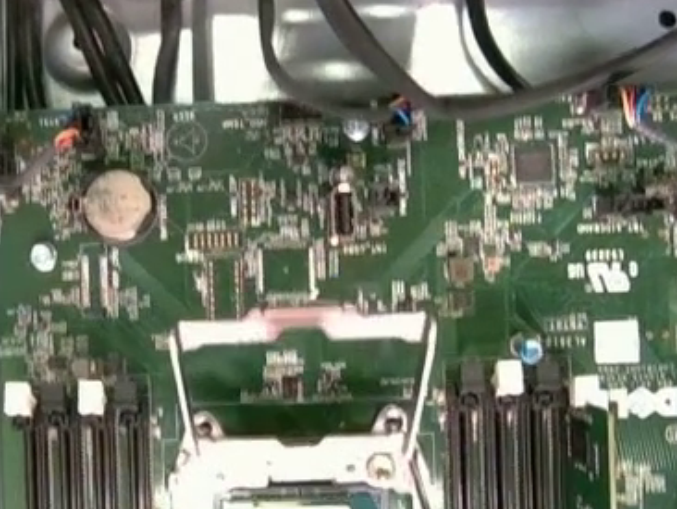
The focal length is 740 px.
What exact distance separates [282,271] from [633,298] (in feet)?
0.339

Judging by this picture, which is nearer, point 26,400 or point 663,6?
point 26,400

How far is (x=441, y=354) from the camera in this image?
0.720ft

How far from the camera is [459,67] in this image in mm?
237

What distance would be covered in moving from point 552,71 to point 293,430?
13.7cm

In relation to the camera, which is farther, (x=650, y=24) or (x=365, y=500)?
(x=650, y=24)

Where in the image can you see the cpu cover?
(298, 321)

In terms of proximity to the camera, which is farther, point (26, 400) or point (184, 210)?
point (184, 210)

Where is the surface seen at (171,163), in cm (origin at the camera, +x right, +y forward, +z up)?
(-5.0, 21.5, 2.7)

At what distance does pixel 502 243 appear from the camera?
0.731ft

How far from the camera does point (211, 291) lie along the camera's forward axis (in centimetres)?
21.4

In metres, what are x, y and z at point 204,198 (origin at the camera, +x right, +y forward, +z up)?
(-0.040, 0.215, 0.016)

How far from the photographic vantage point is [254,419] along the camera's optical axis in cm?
21.3

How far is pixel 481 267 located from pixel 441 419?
46mm

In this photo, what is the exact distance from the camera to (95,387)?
192 millimetres

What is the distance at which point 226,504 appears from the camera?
206 millimetres

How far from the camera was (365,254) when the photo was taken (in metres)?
0.219

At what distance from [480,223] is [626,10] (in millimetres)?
85
